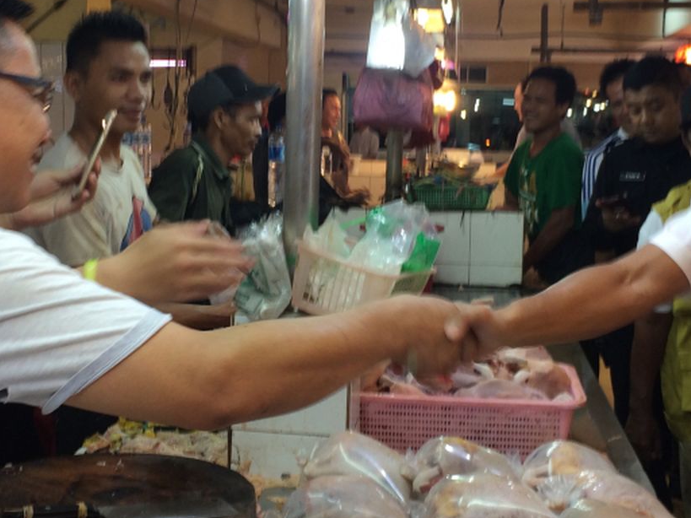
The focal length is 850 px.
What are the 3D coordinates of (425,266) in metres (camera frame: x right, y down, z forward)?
(0.21, 0.02, 2.20)

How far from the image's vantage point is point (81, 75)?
3.01 m

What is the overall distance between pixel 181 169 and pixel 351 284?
5.28 feet

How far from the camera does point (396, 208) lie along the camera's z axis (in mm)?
2690

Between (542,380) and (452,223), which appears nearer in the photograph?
(542,380)

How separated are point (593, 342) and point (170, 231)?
327cm

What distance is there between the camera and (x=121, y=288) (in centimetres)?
137

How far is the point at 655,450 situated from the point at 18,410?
2.20m

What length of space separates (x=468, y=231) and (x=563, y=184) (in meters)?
0.74

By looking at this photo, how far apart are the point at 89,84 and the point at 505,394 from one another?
6.09 feet

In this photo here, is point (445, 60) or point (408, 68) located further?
point (445, 60)

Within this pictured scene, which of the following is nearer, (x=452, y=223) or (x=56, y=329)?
(x=56, y=329)

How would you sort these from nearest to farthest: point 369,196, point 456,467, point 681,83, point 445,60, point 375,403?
point 456,467 → point 375,403 → point 681,83 → point 369,196 → point 445,60

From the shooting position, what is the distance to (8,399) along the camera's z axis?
1.02 m

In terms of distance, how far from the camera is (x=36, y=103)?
1.23 metres

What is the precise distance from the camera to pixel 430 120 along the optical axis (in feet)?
14.0

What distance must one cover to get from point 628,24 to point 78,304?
13548 millimetres

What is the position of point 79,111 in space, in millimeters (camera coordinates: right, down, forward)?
(-922, -511, 2928)

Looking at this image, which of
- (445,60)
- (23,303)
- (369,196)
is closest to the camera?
(23,303)

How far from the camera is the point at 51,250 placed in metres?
2.57

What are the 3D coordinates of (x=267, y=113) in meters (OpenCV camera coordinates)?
(-0.51, -0.95, 5.51)

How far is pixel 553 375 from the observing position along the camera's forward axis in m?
2.19

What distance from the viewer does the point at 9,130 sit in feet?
3.89
